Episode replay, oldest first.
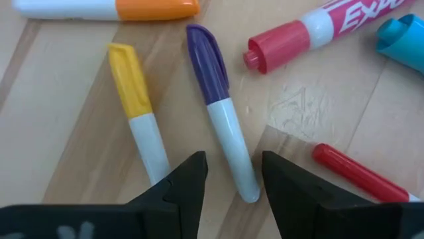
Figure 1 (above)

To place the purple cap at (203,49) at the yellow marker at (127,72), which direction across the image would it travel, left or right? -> left
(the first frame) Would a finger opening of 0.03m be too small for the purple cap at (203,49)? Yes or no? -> No
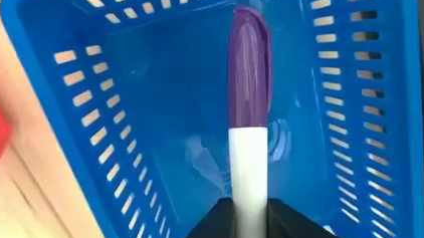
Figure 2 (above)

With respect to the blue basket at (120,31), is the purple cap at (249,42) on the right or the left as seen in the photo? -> right
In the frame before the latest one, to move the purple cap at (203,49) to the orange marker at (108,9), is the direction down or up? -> up
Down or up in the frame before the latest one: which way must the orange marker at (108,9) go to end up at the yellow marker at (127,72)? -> down
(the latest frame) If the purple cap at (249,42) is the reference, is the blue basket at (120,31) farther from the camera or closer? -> farther
